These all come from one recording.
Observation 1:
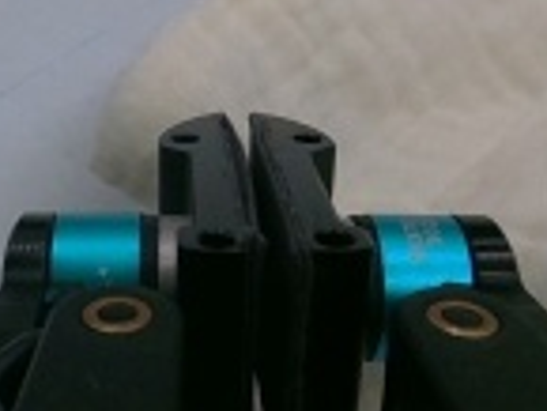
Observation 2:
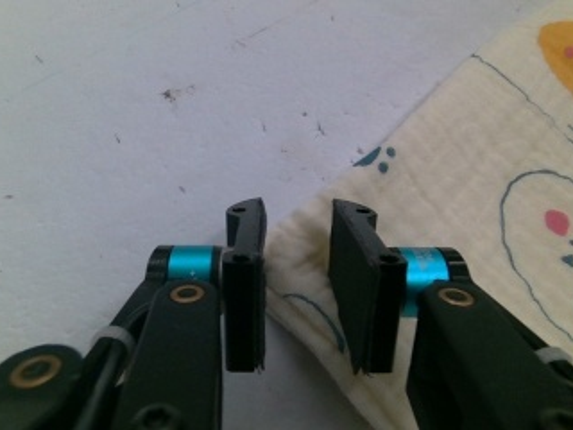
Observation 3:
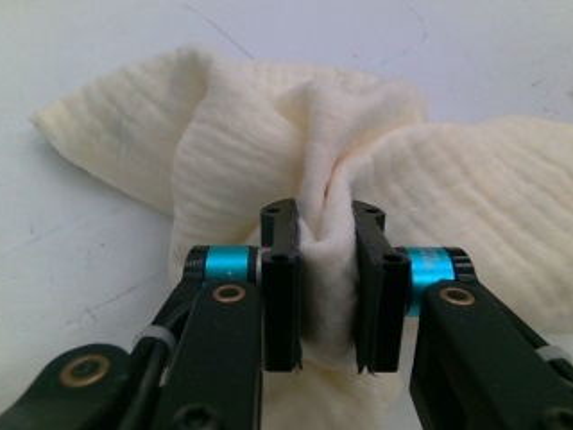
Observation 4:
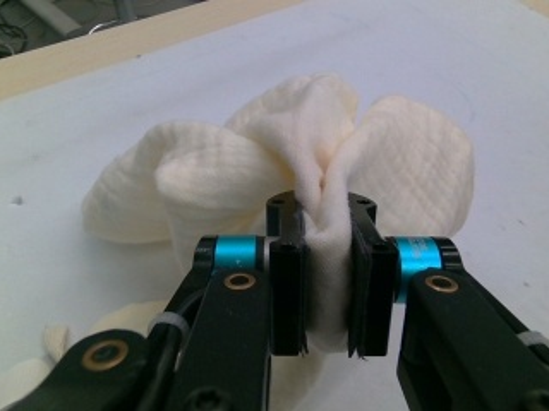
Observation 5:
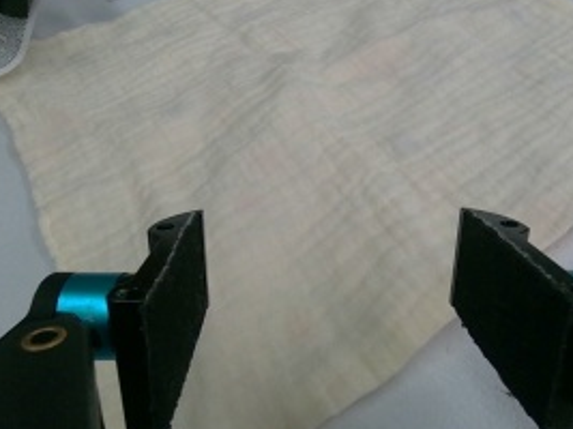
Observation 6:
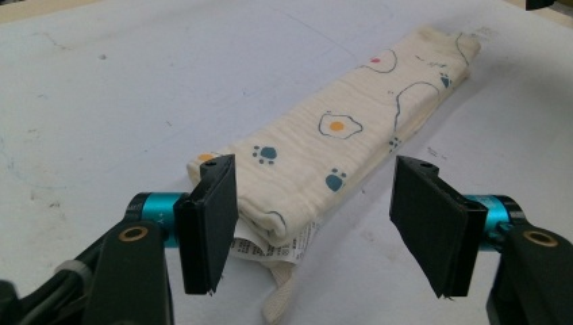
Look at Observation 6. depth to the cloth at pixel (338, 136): 0.195 metres
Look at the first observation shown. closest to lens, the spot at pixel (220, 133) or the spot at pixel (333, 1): the spot at pixel (220, 133)
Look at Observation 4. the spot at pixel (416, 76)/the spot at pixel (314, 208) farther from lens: the spot at pixel (416, 76)
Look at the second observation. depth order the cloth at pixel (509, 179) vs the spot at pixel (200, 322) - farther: the cloth at pixel (509, 179)
